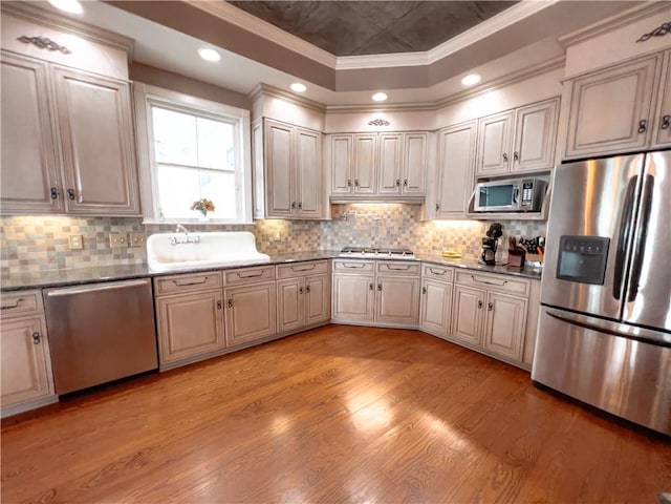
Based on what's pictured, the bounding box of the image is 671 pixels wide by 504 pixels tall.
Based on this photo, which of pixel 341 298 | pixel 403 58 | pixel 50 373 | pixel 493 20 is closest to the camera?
pixel 50 373

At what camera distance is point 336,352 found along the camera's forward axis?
2.81 m

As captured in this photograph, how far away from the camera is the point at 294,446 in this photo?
1.63m

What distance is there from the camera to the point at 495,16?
2258 mm

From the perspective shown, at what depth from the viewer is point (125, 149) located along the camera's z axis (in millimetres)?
2264

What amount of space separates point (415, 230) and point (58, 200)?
11.6 ft

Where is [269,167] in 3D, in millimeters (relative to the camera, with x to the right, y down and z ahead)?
(-729, -939, 3135)

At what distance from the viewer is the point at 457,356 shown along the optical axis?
277 centimetres

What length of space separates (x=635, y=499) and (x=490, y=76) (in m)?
3.17

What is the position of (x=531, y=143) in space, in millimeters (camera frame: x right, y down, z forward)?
(1805, -1001, 2600)

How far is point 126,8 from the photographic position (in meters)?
1.86

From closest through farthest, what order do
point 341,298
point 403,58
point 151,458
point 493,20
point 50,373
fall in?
point 151,458
point 50,373
point 493,20
point 403,58
point 341,298

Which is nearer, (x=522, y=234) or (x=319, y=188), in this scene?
(x=522, y=234)

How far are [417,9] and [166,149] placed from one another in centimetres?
255

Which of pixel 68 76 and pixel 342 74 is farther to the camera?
pixel 342 74

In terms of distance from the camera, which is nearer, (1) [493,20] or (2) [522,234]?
(1) [493,20]

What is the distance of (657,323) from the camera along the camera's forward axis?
172 centimetres

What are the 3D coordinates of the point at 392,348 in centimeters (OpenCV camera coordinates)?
(59, 99, 292)

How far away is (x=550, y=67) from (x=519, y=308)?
209 cm

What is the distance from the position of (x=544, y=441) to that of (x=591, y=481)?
0.27 m

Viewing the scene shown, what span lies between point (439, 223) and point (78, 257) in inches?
147

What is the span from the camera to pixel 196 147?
2.98 meters

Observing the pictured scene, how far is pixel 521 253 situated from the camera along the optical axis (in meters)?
2.80
